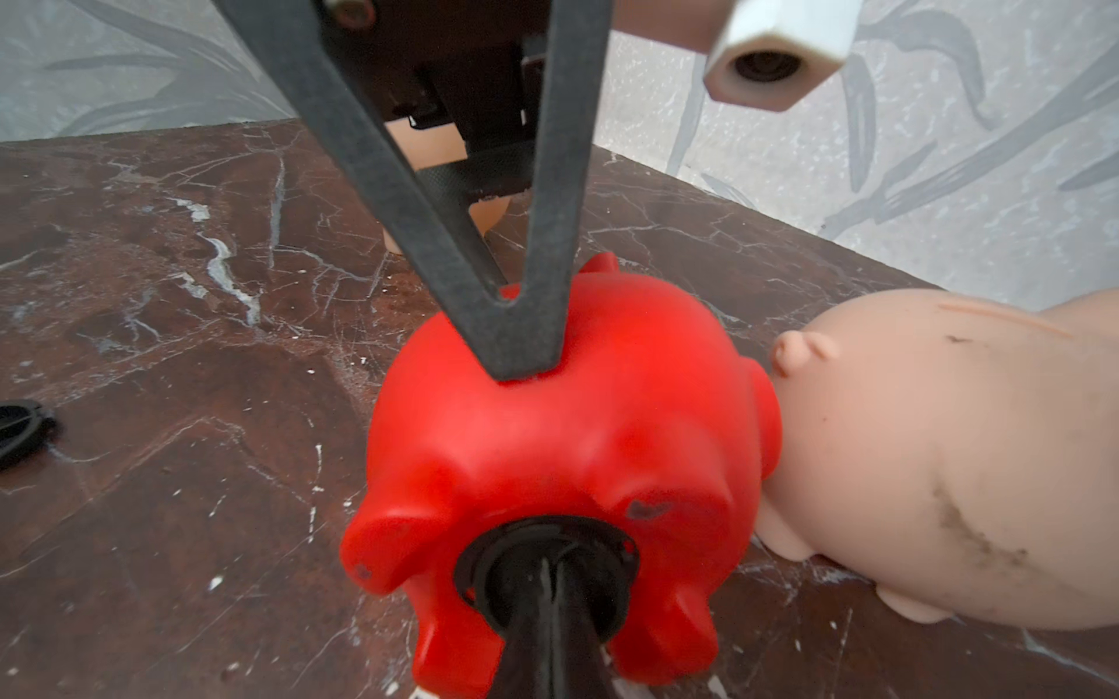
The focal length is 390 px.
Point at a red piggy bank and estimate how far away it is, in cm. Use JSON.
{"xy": [635, 440], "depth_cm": 7.8}
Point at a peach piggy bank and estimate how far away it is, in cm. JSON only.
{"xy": [946, 479], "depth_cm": 11.1}
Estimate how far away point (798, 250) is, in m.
0.387
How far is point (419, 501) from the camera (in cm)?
7.5
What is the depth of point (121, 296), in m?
0.235
